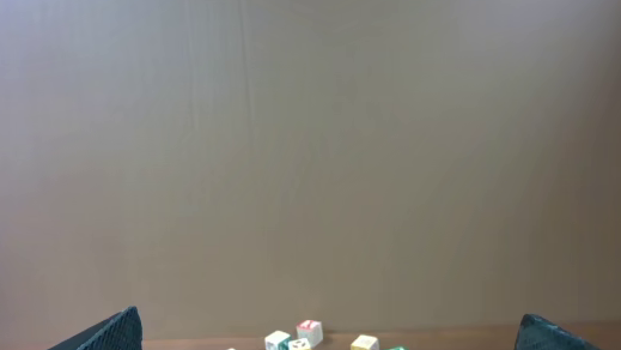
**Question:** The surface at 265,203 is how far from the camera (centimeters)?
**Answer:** 65.2 centimeters

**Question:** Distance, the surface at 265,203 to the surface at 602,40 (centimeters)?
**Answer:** 55.7 centimeters

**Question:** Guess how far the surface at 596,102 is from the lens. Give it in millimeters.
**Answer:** 542 millimeters

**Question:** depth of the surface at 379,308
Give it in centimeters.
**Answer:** 63.3 centimeters

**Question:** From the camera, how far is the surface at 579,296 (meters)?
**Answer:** 0.570 meters

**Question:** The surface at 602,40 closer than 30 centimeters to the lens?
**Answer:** no

